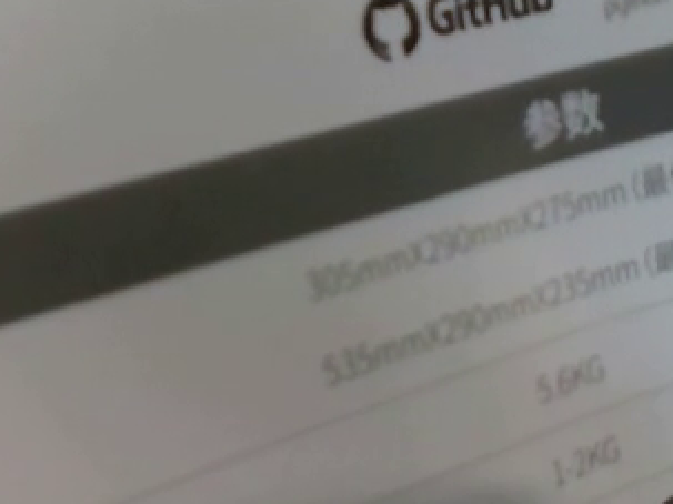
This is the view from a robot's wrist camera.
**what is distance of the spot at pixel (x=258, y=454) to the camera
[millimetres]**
121 millimetres

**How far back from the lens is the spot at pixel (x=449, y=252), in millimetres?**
131 millimetres

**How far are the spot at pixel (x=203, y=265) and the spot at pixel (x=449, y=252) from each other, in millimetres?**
26 millimetres

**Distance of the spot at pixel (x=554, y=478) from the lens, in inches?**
4.8 inches

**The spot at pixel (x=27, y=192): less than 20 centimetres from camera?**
Yes

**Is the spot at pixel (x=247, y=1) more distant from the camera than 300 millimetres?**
No

